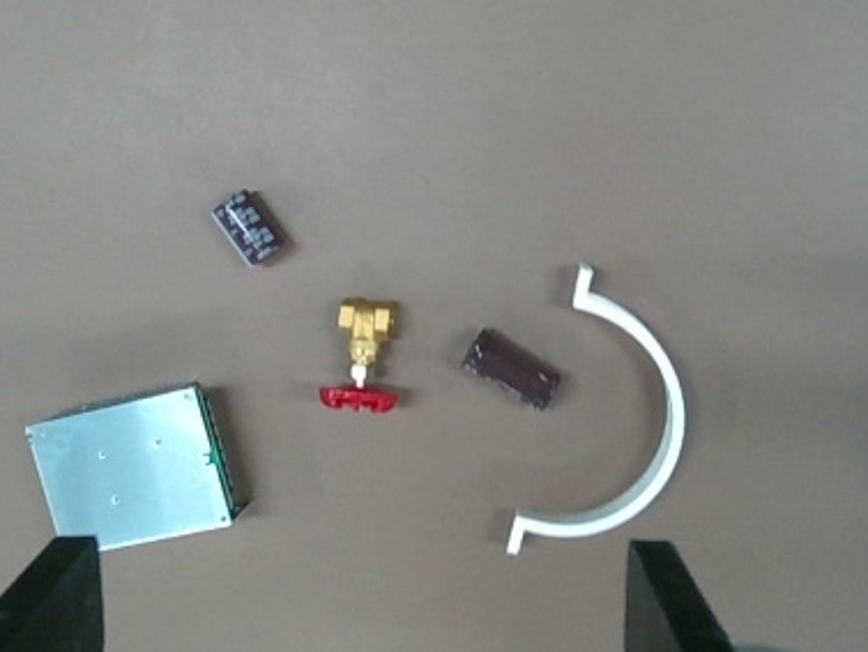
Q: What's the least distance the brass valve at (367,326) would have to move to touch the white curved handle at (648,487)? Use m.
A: 0.111 metres
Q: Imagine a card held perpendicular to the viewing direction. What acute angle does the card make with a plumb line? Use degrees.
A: 78°
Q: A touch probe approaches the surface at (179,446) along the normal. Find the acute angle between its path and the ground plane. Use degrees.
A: 89°
